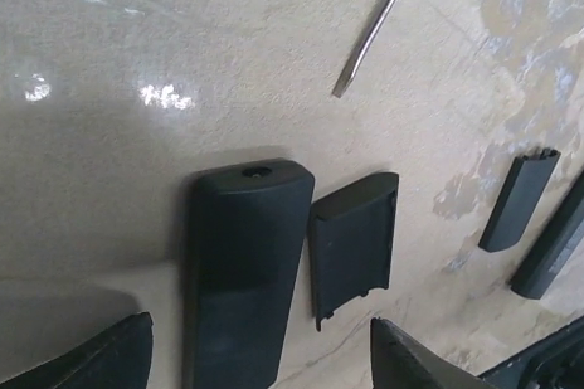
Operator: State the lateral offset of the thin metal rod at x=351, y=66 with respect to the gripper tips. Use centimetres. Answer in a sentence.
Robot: The TCP must translate sideways to align with the thin metal rod at x=351, y=66, by 2.9 centimetres right.
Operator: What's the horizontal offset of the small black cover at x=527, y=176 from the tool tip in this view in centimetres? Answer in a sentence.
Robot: The left/right displacement of the small black cover at x=527, y=176 relative to the tool tip is 13.3 centimetres right.
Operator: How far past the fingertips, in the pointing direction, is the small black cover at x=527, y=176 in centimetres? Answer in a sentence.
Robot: The approach depth from the fingertips to the small black cover at x=527, y=176 is about 11.1 centimetres.
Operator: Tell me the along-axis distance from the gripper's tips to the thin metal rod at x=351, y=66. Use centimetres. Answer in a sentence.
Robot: The axial distance from the jaws to the thin metal rod at x=351, y=66 is 5.9 centimetres.
